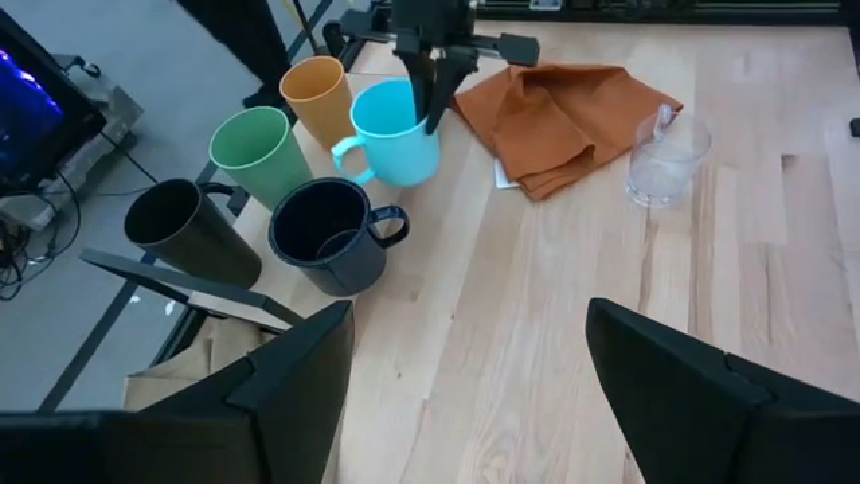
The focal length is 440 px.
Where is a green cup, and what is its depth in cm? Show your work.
Location: (261, 129)
Edges: (232, 178), (291, 131)
Span in pixels = √((291 − 232)² + (178 − 131)²) = 75 px
Real span ≈ 7.5 cm
Depth = focal length × real span ÷ span in pixels = 440 × 7.5 ÷ 75 = 44.0 cm
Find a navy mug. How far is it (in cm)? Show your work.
Location: (327, 241)
Edges: (284, 199), (384, 264)
Span in pixels = √((384 − 284)² + (264 − 199)²) = 119 px
Real span ≈ 12.1 cm
Depth = focal length × real span ÷ span in pixels = 440 × 12.1 ÷ 119 = 44.7 cm
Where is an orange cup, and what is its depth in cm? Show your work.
Location: (315, 88)
Edges: (297, 115), (349, 86)
Span in pixels = √((349 − 297)² + (115 − 86)²) = 60 px
Real span ≈ 6.9 cm
Depth = focal length × real span ÷ span in pixels = 440 × 6.9 ÷ 60 = 50.6 cm
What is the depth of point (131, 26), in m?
2.823
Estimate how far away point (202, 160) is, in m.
2.032
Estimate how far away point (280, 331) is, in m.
0.488
